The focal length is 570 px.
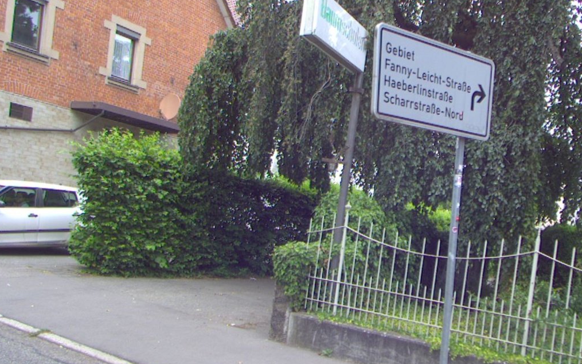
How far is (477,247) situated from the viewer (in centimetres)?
863

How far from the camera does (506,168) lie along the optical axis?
880 cm

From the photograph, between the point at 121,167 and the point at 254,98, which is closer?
the point at 254,98

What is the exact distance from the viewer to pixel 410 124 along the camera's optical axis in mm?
4861

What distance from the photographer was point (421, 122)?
16.3 feet

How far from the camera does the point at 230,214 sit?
12.7 metres

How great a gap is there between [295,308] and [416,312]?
304cm

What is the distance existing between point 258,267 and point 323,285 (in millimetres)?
6791

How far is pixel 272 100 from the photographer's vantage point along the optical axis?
11110 mm

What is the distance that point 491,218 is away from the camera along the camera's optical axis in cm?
818

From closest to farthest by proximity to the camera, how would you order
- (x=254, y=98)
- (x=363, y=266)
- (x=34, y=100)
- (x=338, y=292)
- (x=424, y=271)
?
1. (x=338, y=292)
2. (x=363, y=266)
3. (x=254, y=98)
4. (x=424, y=271)
5. (x=34, y=100)

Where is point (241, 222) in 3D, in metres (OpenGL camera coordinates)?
(-1.13, -0.94, -13.62)

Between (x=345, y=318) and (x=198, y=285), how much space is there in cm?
506

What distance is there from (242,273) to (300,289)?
5.92 metres

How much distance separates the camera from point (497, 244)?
8.67m

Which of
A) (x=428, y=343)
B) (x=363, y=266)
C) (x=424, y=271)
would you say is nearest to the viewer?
(x=428, y=343)

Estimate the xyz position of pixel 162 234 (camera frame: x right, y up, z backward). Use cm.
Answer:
(-246, -101, -1140)

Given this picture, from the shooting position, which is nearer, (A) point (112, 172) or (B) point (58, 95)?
(A) point (112, 172)

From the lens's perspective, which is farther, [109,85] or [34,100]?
[109,85]

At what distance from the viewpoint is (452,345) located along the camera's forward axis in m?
5.58

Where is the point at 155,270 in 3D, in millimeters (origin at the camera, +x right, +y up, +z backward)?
(-2625, -1679, -11392)

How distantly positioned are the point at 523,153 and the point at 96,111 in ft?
43.0

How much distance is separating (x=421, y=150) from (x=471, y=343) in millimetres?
3625
